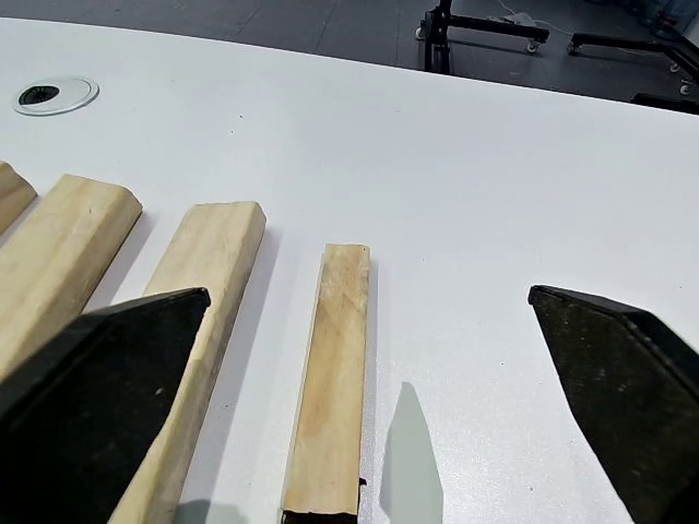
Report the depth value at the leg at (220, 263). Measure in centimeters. 15.3 cm
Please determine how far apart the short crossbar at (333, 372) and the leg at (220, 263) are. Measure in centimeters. 7.2 cm
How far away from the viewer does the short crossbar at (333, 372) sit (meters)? 0.141 m
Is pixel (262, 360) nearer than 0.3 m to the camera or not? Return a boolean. True
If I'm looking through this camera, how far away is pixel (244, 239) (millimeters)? 164 mm
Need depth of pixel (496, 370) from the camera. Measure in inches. 6.3 in
